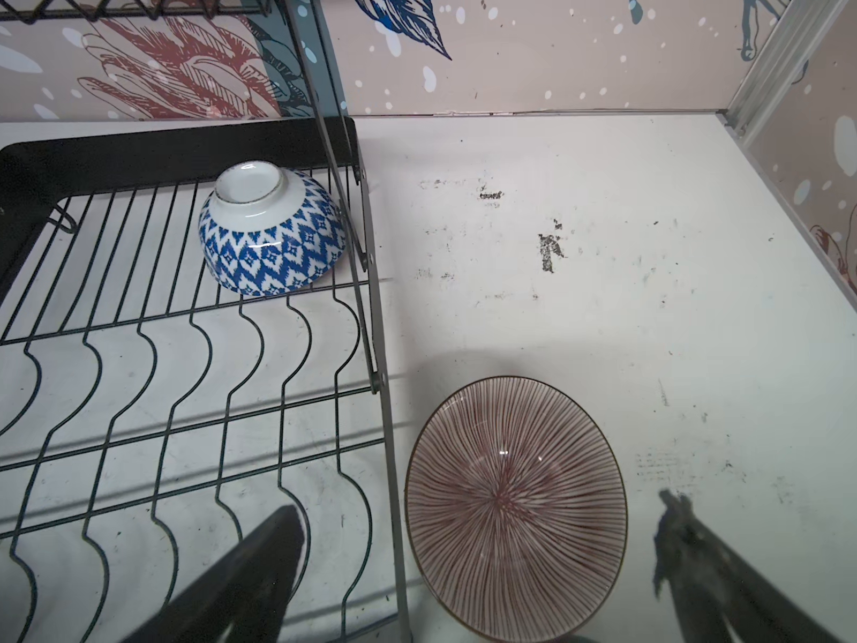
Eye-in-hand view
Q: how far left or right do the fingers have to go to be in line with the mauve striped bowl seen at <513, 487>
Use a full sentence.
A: The side-to-side move that centers the gripper on the mauve striped bowl seen at <513, 487> is 0.022 m to the right.
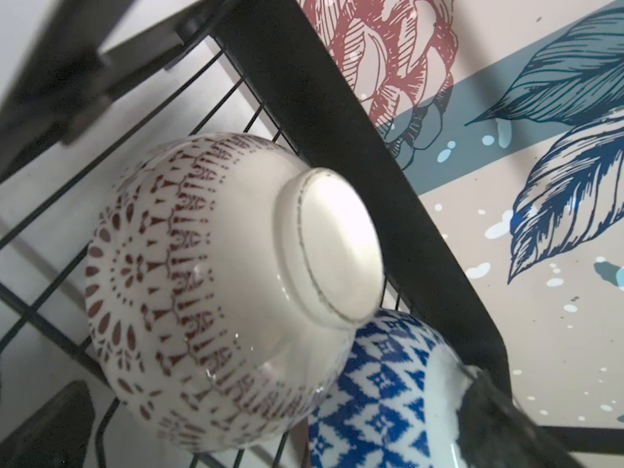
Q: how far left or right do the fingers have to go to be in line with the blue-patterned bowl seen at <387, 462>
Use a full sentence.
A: The side-to-side move that centers the gripper on the blue-patterned bowl seen at <387, 462> is 0.044 m to the right.
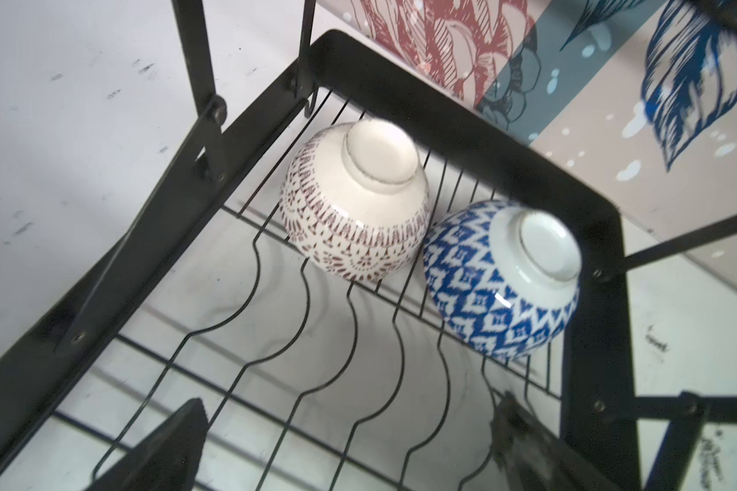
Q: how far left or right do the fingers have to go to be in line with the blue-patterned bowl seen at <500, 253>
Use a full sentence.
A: The side-to-side move that centers the gripper on the blue-patterned bowl seen at <500, 253> is 0.096 m to the right.
